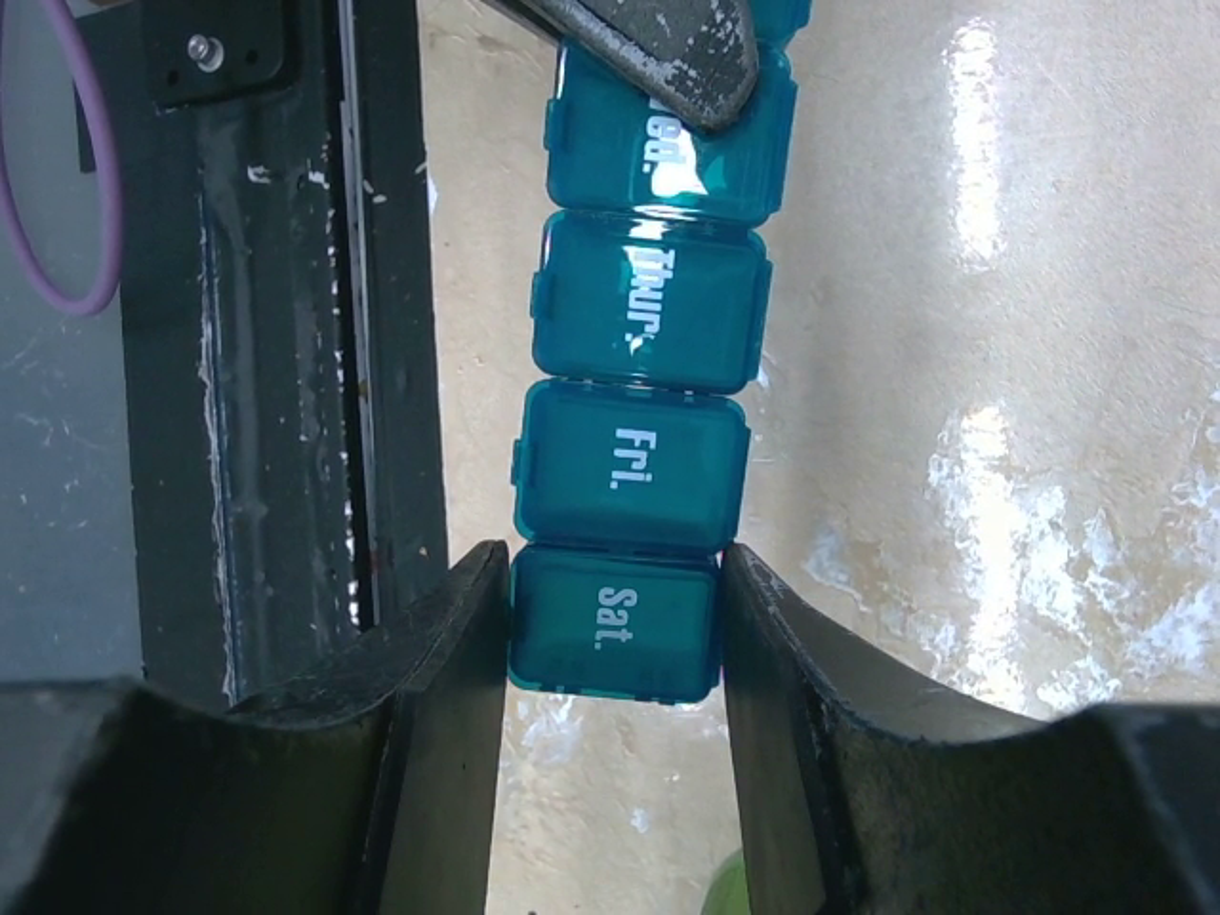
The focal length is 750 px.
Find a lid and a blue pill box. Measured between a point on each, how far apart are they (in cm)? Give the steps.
Lid: pixel (654, 304), depth ≈ 12.7 cm
Blue pill box: pixel (616, 628), depth ≈ 13.2 cm
Gap across the image ≈ 5.6 cm
Depth gap = 13.2 - 12.7 = 0.5 cm
Straight-line distance = sqrt(gap across the image^2 + depth gap^2) = sqrt(5.6^2 + 0.5^2) = 5.6 cm
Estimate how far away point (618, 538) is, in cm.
13.2
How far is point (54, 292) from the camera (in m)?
0.304
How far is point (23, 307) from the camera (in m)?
0.339
